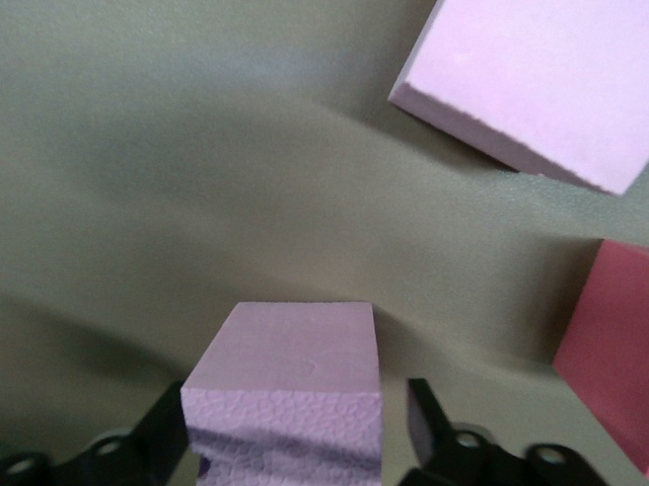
To remove the pink block @ (602, 356) from the shot by discarding one half, right or left, which half goes? -> right
Suppose someone rolled the pink cube @ (282, 402) directly at the pink block @ (602, 356). Would it head toward the left or right of the photo? -> right
